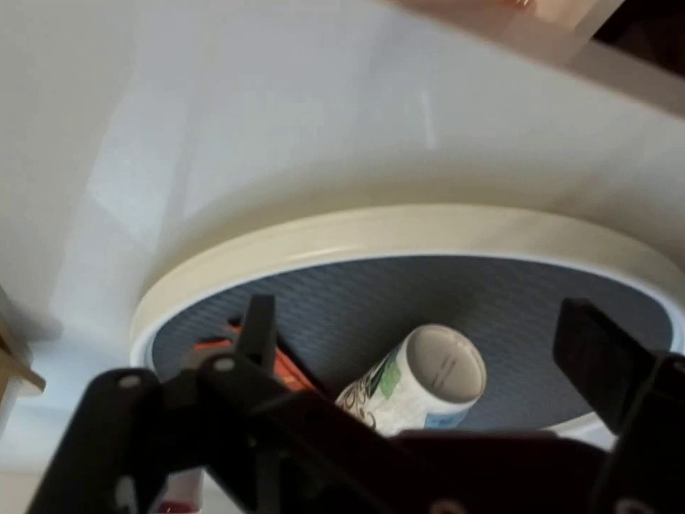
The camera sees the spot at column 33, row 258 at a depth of 33.9 centimeters.
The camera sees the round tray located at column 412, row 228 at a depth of 27.9 centimeters.
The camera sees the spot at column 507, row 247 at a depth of 28.1 centimeters.
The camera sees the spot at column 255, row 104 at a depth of 23.6 centimeters.
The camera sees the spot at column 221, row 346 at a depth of 39.0 centimeters.
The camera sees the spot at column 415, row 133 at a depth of 25.2 centimeters.
